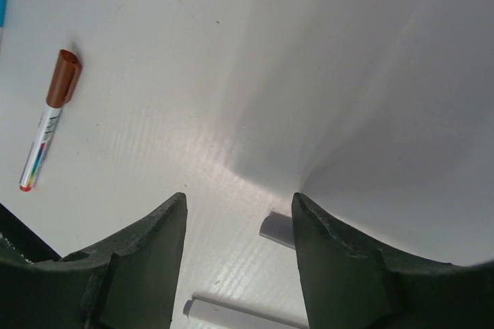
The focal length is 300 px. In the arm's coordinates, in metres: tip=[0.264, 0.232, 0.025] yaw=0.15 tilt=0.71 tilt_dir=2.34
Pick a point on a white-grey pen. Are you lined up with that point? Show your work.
White-grey pen: pixel (237, 315)
Spot straight below the gripper: (254, 185)
Gap right in the image ≈ -0.009 m
Gap up in the image ≈ -0.094 m
Image right, in the arm's axes = (cos(yaw), sin(yaw)) = (cos(0.15), sin(0.15)) = (0.989, 0.149)
Image up, in the arm's axes = (-sin(yaw), cos(yaw)) = (-0.149, 0.989)
Move = gap right × image right + gap up × image up = -0.009 × (0.989, 0.149) + (-0.094) × (-0.149, 0.989) = (0.005, -0.094) m
New position = tip + move = (0.264, 0.232) + (0.005, -0.094) = (0.269, 0.138) m
Distance to move = √(0.005² + (-0.094)²) = 0.094 m
Lined up (within 0.02 m)? 0.094 ≥ 0.02, so no
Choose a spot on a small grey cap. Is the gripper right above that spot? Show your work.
Small grey cap: pixel (277, 229)
Spot straight below the gripper: (254, 185)
Gap right in the image ≈ 0.015 m
Gap up in the image ≈ -0.022 m
Image right, in the arm's axes = (cos(yaw), sin(yaw)) = (cos(0.15), sin(0.15)) = (0.989, 0.149)
Image up, in the arm's axes = (-sin(yaw), cos(yaw)) = (-0.149, 0.989)
Move = gap right × image right + gap up × image up = 0.015 × (0.989, 0.149) + (-0.022) × (-0.149, 0.989) = (0.018, -0.020) m
New position = tip + move = (0.264, 0.232) + (0.018, -0.020) = (0.282, 0.212) m
Distance to move = √(0.018² + (-0.020)²) = 0.027 m
Lined up (within 0.02 m)? 0.027 ≥ 0.02, so no
